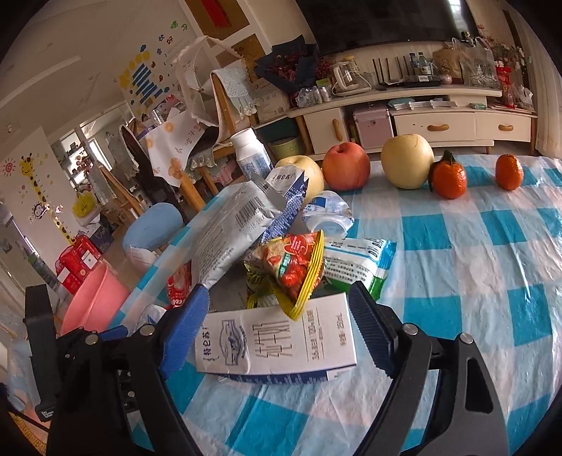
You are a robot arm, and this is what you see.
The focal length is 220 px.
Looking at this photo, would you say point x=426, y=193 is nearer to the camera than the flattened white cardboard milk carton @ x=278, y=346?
no
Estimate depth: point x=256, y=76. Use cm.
134.0
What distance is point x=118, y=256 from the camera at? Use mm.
1920
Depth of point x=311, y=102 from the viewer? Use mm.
1127
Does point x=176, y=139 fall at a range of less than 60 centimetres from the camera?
no
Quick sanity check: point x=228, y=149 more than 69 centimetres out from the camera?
yes
